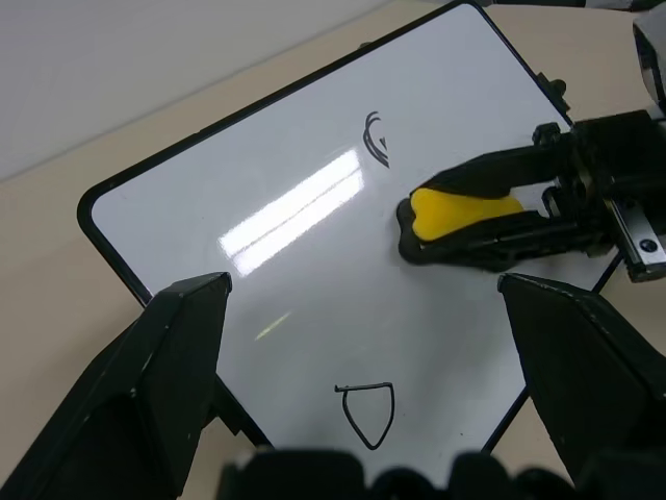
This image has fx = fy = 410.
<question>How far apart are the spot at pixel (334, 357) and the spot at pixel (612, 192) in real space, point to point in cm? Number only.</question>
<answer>13.0</answer>
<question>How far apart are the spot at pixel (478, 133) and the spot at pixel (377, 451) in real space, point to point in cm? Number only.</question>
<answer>18.4</answer>
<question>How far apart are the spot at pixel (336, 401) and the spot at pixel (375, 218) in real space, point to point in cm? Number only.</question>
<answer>8.8</answer>
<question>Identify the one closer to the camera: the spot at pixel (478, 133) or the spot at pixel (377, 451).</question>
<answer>spot at pixel (377, 451)</answer>
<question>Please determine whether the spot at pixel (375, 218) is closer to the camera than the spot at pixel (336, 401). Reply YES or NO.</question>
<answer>NO</answer>
